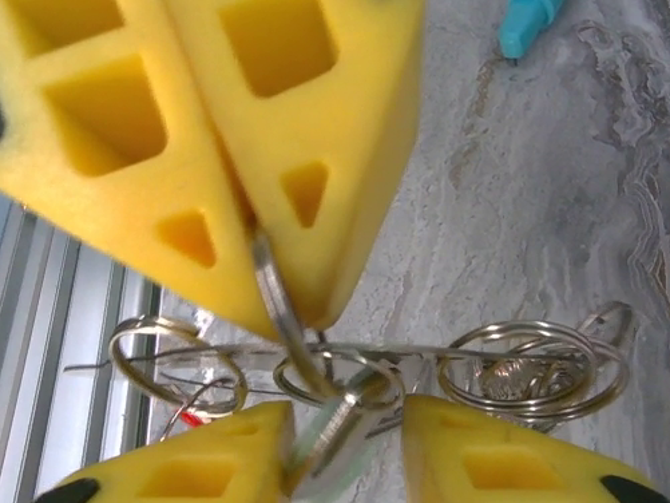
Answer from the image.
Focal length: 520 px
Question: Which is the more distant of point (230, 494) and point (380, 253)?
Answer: point (380, 253)

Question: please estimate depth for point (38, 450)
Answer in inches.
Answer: 10.1

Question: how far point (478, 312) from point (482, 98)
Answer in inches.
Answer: 5.5

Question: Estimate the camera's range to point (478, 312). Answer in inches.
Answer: 10.3

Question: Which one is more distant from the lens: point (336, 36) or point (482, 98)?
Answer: point (482, 98)

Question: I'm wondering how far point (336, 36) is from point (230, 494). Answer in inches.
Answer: 2.1

